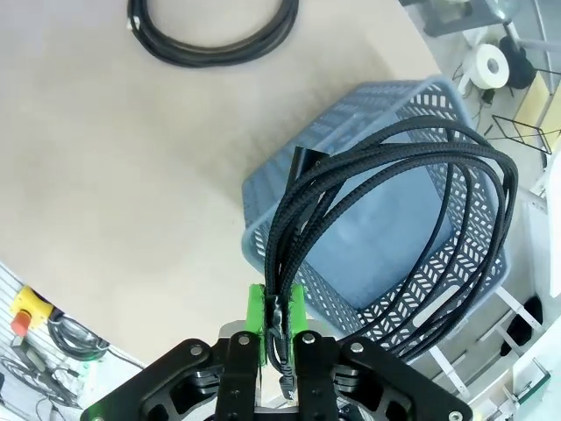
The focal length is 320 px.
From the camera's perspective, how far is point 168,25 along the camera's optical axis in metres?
0.259

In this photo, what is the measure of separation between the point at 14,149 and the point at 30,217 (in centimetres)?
8.6

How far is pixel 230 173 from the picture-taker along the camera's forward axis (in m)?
0.339

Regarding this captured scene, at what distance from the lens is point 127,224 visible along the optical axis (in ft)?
1.106

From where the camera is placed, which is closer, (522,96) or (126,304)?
(126,304)

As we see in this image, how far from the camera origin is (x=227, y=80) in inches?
11.66

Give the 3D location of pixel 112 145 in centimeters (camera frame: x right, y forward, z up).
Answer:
(-17.5, 29.6, 7.4)

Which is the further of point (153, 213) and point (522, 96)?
point (522, 96)

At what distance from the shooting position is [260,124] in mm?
324

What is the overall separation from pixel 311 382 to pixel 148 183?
296 mm

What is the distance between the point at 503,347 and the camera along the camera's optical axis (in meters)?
2.252

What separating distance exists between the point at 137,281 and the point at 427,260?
416mm

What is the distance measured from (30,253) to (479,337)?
9.339 feet

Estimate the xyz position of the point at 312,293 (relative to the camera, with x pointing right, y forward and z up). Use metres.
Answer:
(0.033, 0.316, -0.079)

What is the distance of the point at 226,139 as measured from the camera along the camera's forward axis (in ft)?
1.060

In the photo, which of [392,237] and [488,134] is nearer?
[392,237]

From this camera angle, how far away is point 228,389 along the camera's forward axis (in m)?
0.080
